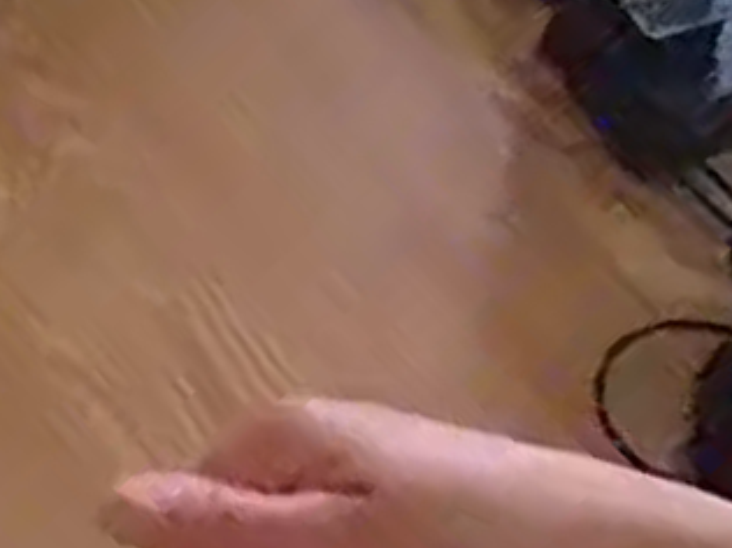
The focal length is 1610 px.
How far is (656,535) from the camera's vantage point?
405 mm

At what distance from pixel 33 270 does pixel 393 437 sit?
0.246 m

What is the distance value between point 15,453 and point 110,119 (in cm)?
15.7

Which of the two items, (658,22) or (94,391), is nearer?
(94,391)

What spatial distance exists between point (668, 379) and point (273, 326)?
0.473 feet

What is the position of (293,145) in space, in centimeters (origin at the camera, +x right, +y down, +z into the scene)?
(-2.9, -5.2, 65.7)

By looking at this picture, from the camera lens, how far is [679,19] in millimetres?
641

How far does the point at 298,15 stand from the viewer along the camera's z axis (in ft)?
2.241

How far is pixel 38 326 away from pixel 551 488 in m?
0.252

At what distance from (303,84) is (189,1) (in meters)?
0.064

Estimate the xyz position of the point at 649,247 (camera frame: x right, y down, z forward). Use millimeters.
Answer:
(109, -11, 637)

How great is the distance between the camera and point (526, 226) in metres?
0.650

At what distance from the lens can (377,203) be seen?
652 millimetres

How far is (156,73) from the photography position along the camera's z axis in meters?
0.664

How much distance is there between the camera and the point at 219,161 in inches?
25.42

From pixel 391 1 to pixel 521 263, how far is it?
131mm

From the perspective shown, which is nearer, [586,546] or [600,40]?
[586,546]

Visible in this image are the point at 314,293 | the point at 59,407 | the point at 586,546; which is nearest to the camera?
the point at 586,546

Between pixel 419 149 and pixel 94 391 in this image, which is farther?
pixel 419 149

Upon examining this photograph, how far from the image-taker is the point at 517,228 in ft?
2.132

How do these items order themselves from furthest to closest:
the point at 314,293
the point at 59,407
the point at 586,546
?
the point at 314,293, the point at 59,407, the point at 586,546

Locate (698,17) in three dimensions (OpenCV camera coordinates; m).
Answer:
(0.129, -0.100, 0.639)

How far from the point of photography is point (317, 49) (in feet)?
2.220
